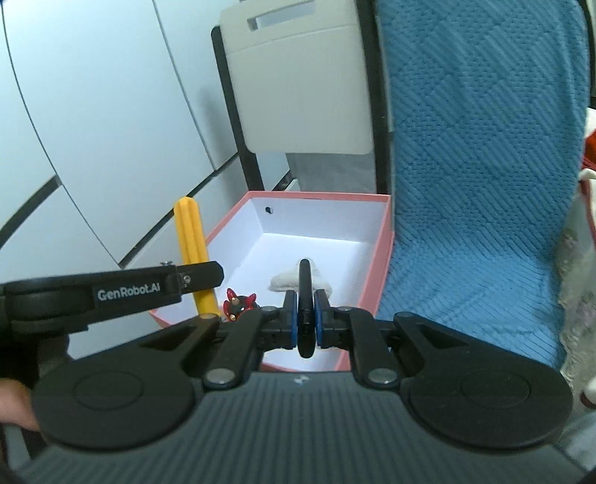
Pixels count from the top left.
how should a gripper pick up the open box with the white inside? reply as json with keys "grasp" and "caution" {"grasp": "pinch one of the upright side walls near the rim", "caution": "keep it level so the things inside don't slide or tip out"}
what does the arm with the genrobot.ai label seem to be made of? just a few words black plastic, by the look of it
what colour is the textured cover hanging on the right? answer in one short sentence the cover is blue.
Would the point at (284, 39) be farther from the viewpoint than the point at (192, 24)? nope
